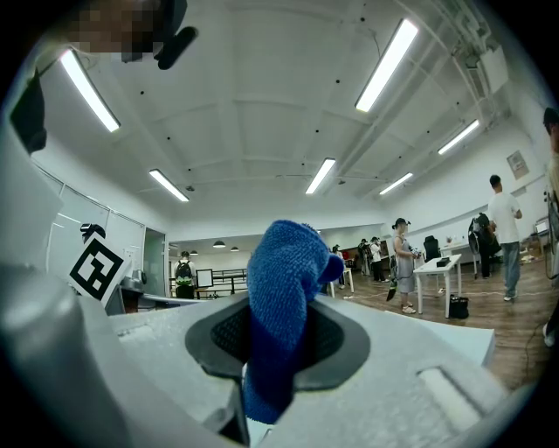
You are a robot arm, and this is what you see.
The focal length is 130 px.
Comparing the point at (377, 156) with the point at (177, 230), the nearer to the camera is the point at (377, 156).
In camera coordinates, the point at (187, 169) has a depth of 2.76 metres.
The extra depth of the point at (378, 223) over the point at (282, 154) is 1.70 metres.
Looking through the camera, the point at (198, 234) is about 3.47 metres away.
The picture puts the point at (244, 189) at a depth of 3.91 metres.
